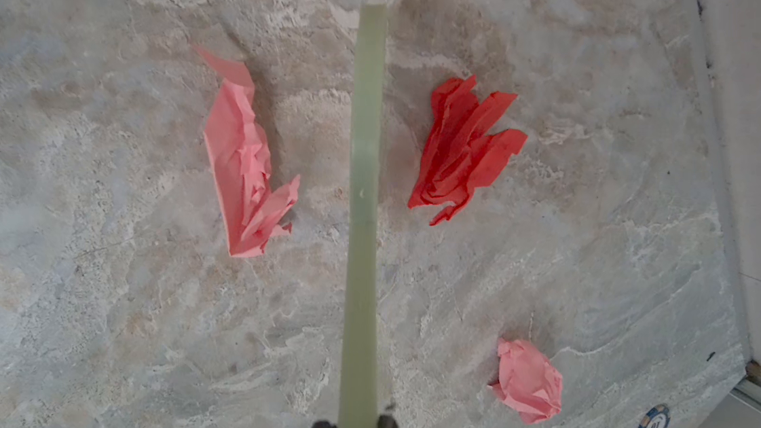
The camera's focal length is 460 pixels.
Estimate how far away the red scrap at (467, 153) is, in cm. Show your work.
True size ≈ 4.5 cm
Opposite edges: (425, 144), (508, 162)
Size in pixels = √((508 - 425)² + (162 - 144)²) = 85 px
Distance from the camera = focal length · true size / size in pixels = 460 · 4.5 / 85 = 24.4 cm
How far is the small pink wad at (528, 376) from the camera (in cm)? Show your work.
True size ≈ 4.0 cm
Opposite edges: (504, 403), (546, 357)
Size in pixels = √((546 - 504)² + (403 - 357)²) = 62 px
Distance from the camera = focal length · true size / size in pixels = 460 · 4.0 / 62 = 29.7 cm
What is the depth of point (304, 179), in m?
0.227
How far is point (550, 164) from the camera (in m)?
0.290
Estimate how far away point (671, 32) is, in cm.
30.2
